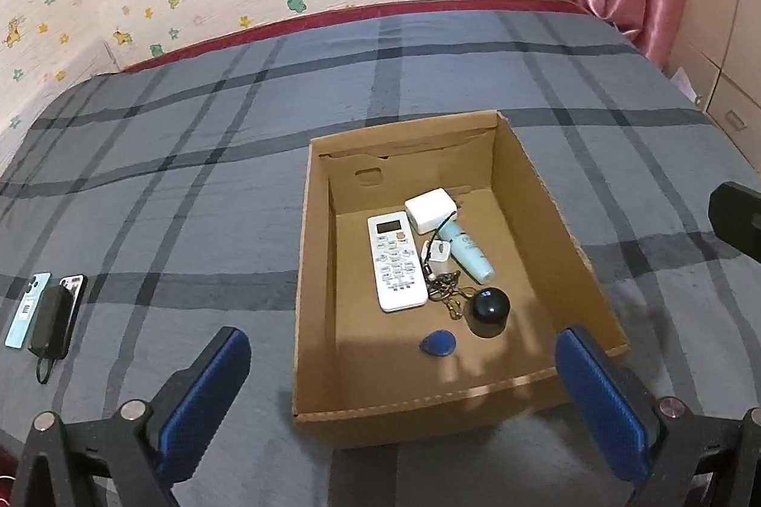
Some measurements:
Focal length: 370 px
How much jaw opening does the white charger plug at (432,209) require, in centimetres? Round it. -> 5 cm
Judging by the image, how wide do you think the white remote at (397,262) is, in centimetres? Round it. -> 5 cm
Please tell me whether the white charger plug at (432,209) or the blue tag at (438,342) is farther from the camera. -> the white charger plug
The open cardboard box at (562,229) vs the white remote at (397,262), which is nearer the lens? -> the open cardboard box
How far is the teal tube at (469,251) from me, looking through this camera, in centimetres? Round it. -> 37 cm
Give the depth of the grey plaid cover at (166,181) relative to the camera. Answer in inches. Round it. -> 22 in
